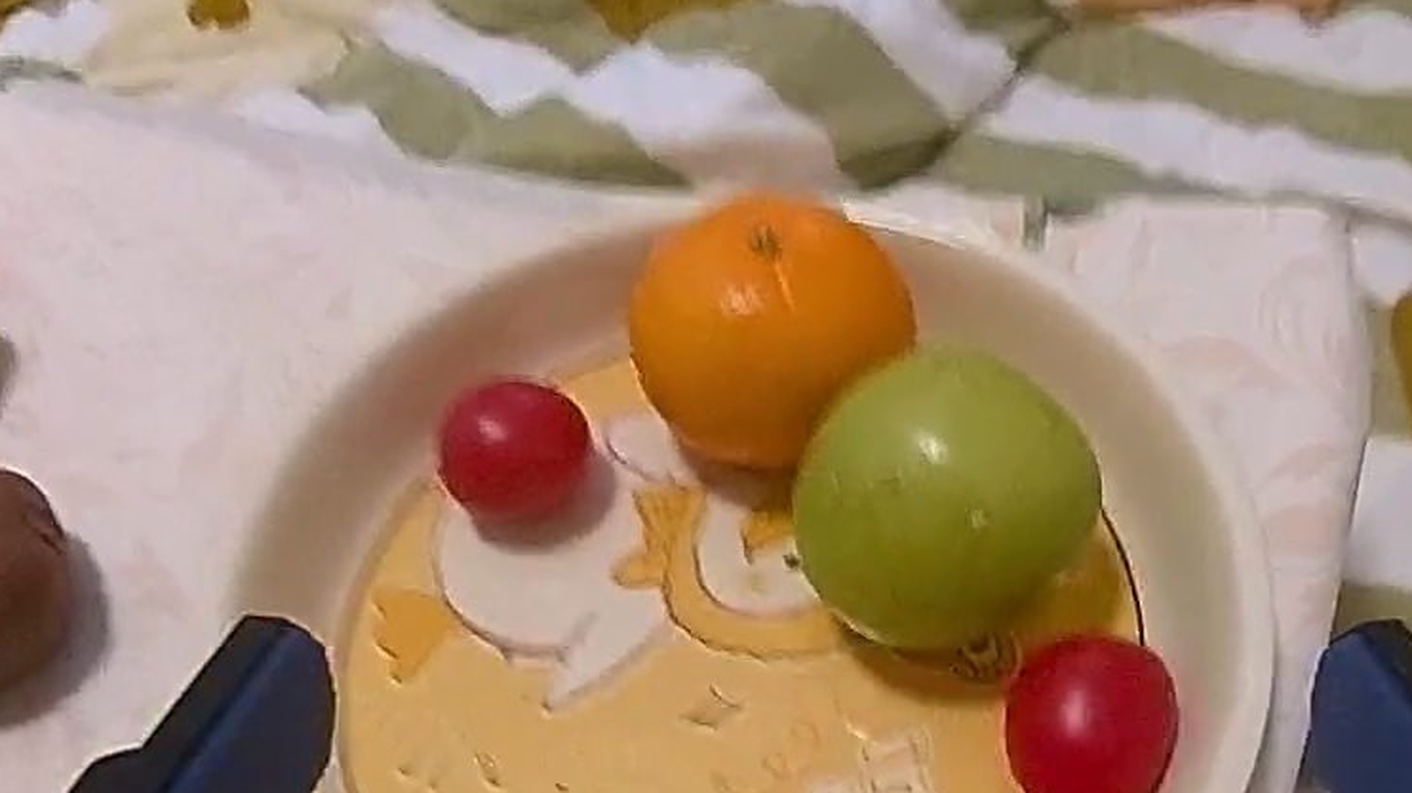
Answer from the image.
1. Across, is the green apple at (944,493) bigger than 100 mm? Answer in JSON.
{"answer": false}
